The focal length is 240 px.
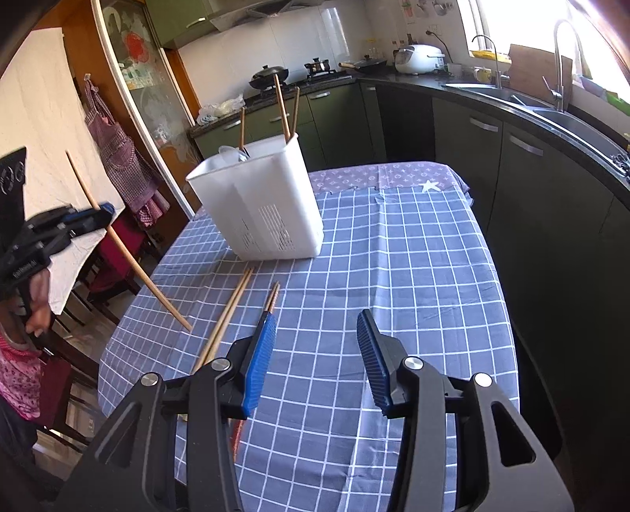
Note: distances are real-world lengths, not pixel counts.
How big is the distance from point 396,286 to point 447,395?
0.691 feet

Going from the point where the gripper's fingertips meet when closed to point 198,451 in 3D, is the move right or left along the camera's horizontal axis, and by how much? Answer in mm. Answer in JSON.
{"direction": "left", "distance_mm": 29}

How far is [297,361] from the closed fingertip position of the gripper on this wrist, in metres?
0.131

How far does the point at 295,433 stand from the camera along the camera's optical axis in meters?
0.184

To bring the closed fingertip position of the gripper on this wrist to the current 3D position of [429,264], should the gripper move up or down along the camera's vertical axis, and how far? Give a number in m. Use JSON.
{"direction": "up", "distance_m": 0.031}

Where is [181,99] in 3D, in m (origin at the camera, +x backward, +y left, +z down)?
(-1.388, 1.037, -1.262)

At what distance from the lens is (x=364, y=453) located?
6.16 inches

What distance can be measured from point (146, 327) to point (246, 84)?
2.160m

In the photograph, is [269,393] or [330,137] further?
[330,137]

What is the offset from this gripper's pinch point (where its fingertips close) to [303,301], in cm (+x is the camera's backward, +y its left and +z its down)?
(-16.1, 1.2, 1.3)

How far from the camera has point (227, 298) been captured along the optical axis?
0.328 m

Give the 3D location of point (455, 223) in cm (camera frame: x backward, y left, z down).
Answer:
(-30.6, -20.7, -5.3)

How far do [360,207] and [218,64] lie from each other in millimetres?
2159

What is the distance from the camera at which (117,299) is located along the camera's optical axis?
1.693 meters

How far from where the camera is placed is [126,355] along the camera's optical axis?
29.8cm

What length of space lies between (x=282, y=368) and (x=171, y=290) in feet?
0.891

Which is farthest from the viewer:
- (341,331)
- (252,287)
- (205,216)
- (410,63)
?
(410,63)

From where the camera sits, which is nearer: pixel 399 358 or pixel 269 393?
pixel 399 358

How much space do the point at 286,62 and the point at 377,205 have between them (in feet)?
6.809

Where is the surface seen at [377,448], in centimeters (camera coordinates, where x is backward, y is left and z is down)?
(-15.6, -5.6, 16.2)

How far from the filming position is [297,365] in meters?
0.235

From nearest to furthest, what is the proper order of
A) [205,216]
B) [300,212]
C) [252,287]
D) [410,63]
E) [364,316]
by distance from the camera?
[364,316], [300,212], [252,287], [205,216], [410,63]

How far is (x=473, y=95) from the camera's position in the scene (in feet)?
1.803

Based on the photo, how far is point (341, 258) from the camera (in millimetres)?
322

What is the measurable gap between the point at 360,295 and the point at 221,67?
7.521ft

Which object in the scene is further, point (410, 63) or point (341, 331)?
point (410, 63)

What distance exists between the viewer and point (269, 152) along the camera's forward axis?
279 mm
